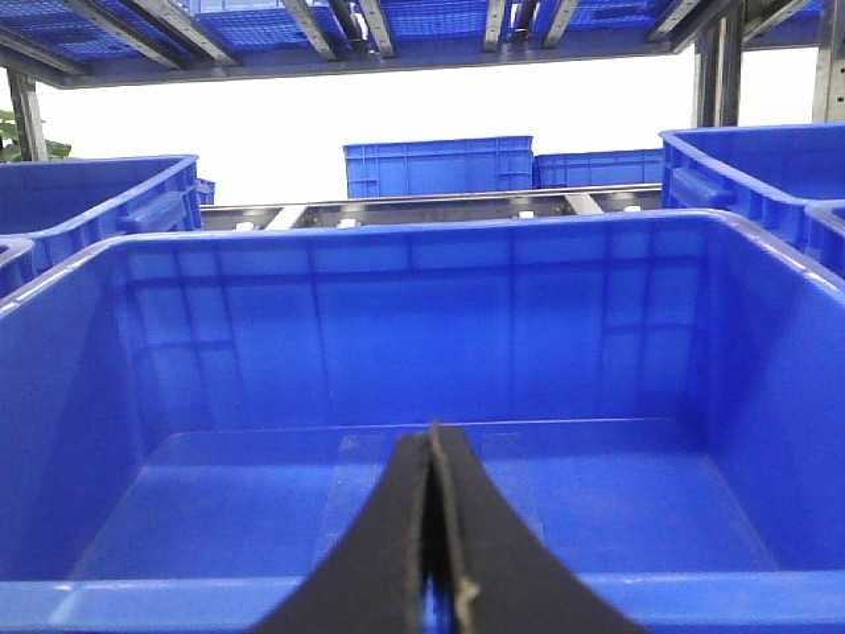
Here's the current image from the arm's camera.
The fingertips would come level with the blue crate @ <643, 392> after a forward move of 13.2 inches.
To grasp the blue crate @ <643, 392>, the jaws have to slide right.
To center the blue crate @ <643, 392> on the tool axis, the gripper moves 6.4 inches to the right and 6.4 inches down.
